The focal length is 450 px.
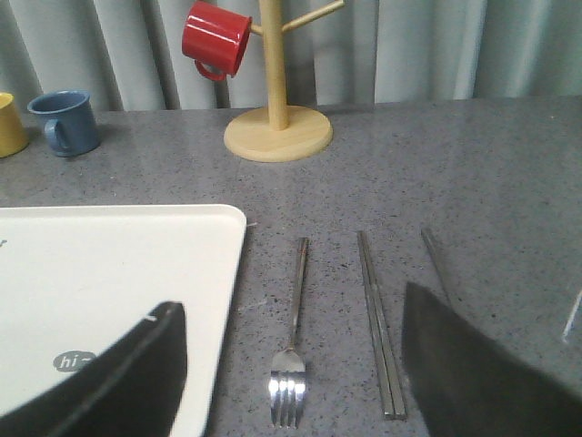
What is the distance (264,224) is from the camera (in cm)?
46.3

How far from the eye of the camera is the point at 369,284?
383 millimetres

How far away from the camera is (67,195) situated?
528 millimetres

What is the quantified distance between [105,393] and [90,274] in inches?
14.65

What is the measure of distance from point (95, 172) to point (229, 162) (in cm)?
16.7

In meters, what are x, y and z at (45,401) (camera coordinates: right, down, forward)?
(-0.039, 0.031, 0.072)

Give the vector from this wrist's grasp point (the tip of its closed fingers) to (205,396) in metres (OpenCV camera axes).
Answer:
(-0.059, 0.096, 0.190)

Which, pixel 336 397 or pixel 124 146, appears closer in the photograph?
pixel 336 397

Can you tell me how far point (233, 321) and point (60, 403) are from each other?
299 millimetres

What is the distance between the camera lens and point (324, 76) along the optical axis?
0.677 m

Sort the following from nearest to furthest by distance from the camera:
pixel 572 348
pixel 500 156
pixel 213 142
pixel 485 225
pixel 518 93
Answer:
pixel 572 348 → pixel 485 225 → pixel 500 156 → pixel 213 142 → pixel 518 93

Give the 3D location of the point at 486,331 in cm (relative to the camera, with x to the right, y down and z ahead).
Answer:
(15.0, 9.3, 34.1)

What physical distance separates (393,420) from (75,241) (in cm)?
33.9

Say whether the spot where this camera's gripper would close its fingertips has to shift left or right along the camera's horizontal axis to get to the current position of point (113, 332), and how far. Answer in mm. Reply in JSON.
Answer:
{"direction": "left", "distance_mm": 142}

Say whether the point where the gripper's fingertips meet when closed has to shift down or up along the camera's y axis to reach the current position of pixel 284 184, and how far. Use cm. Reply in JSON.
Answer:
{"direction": "up", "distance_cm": 5.9}

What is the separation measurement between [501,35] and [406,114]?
0.173 m

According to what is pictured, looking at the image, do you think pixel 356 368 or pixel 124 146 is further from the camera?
pixel 124 146

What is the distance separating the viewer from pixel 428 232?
434 millimetres

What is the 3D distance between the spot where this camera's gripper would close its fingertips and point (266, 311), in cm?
25.9

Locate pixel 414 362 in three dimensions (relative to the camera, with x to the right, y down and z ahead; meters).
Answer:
(0.031, 0.038, 0.109)

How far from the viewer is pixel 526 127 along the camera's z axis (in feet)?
1.949

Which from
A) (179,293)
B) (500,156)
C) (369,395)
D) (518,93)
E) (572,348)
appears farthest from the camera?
(518,93)

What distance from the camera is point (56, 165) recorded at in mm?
586

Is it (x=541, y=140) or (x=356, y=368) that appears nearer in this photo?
(x=356, y=368)

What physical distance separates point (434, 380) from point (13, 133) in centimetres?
66.8

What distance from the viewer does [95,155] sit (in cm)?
60.3

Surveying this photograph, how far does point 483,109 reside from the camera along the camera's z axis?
0.644 m
